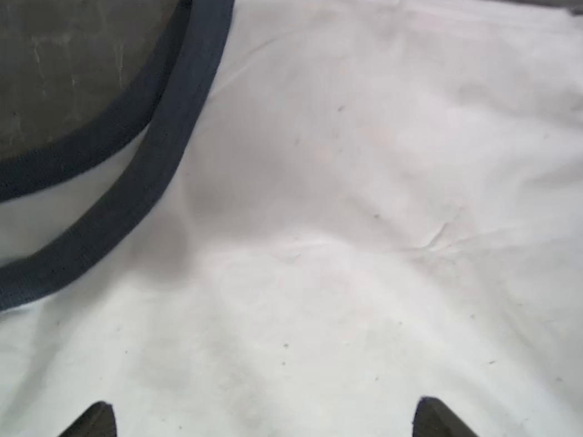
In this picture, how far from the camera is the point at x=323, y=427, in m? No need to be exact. Depth: 0.17 m.
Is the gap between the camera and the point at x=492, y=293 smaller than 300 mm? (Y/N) Y.
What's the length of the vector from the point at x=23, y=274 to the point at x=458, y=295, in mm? ~200 mm
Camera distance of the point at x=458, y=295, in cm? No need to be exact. 20 cm, roughly.
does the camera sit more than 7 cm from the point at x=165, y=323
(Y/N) Y.
